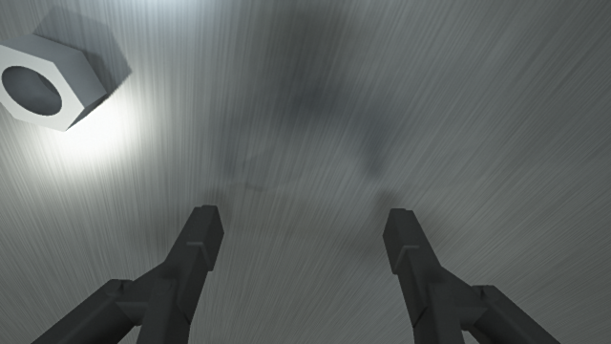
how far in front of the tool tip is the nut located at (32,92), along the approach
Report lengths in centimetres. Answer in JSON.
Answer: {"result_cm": 1.2}
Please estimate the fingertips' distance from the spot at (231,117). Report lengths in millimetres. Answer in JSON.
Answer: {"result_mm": 53}
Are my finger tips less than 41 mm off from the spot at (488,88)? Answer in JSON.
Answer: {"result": false}
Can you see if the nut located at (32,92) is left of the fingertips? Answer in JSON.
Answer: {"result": true}
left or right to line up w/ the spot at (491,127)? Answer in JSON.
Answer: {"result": "right"}
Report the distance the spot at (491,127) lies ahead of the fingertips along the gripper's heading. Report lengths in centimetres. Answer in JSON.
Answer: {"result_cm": 2.1}
